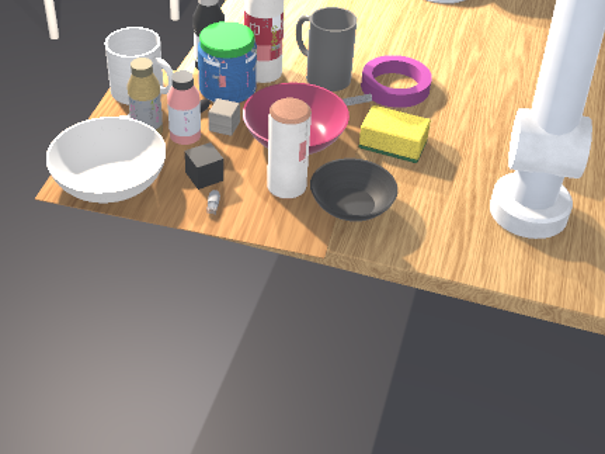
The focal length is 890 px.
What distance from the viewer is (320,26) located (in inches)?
53.71

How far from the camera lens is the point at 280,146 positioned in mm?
1127

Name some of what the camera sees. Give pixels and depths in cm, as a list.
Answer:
- block (223, 117): 126.2 cm
- mug (132, 47): 134.5 cm
- sponge (395, 134): 124.0 cm
- bottle (266, 9): 129.4 cm

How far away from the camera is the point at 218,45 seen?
1275 millimetres

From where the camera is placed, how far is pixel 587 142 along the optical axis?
1.072 m

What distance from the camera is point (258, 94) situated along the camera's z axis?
128.5 centimetres

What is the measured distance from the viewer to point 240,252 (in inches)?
80.49

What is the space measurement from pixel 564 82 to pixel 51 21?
193.6 cm

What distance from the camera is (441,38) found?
1496mm

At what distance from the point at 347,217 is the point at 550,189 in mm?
254

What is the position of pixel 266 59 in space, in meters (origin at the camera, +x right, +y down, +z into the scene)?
(-0.056, -0.256, 1.355)

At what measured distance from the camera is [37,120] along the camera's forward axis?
2.360 m

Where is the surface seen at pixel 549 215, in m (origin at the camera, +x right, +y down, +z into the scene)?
(0.310, -0.015, 1.144)

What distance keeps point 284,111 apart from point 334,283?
92.7cm
